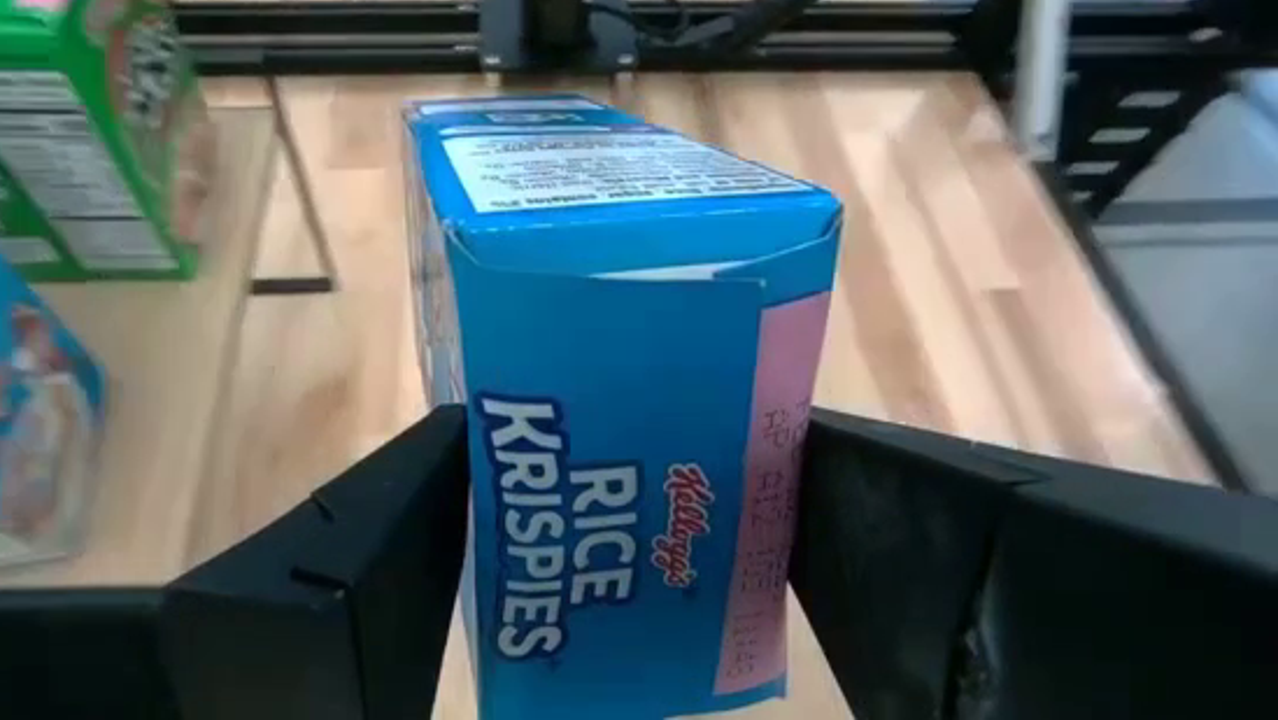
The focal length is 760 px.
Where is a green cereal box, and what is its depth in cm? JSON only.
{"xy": [45, 29], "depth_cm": 21.5}
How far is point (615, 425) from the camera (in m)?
0.080
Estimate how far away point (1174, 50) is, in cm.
64.3
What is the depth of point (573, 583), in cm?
8.6
